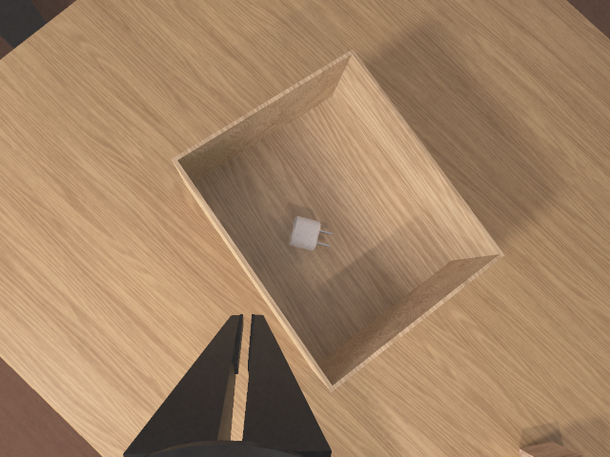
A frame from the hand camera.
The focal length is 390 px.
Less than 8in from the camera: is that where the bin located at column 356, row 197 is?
no

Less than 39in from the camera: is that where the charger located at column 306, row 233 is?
yes

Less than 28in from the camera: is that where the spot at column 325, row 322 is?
yes

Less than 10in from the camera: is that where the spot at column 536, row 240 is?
no

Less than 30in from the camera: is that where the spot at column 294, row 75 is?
yes

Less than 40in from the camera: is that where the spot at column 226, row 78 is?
yes

